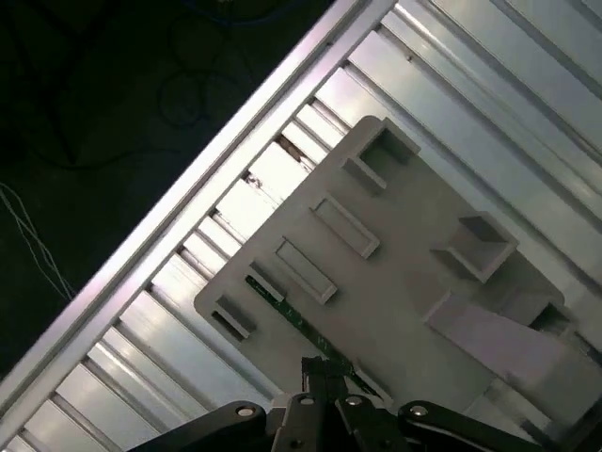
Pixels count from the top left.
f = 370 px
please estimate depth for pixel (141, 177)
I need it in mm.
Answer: 1124 millimetres.
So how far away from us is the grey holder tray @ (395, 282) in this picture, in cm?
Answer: 29.0 centimetres.
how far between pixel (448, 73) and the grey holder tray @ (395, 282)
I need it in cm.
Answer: 17.3 centimetres.
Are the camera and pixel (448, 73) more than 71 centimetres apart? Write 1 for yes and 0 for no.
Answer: 0
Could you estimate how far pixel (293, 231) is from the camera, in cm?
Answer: 29.0 centimetres.
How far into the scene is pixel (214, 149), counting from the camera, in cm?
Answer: 29.7 centimetres.
